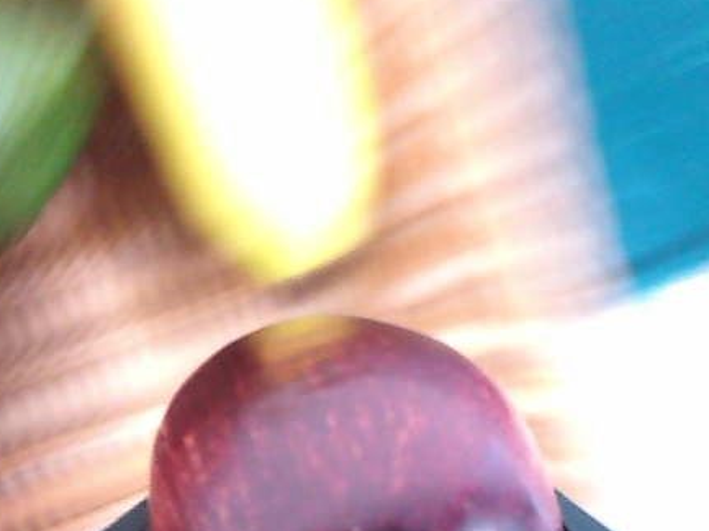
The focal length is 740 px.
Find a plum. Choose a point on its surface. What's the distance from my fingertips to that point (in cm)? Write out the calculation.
Where the fingertips would meet: at (360, 509), depth ~ 12.3 cm
Plum: at (354, 521), depth ~ 9.4 cm
Ahead = object depth - fingertip depth = 9.4 - 12.3 = -2.9 cm
Right of the fingertips ~ -0.1 cm
Down from the fingertips ~ -0.5 cm
Distance = sqrt(ahead**2 + right**2 + down**2) = sqrt((-2.9)**2 + (-0.1)**2 + (-0.5)**2) = 2.9 cm
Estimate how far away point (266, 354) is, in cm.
11.3
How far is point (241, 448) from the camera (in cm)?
10.0
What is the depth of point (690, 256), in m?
0.26
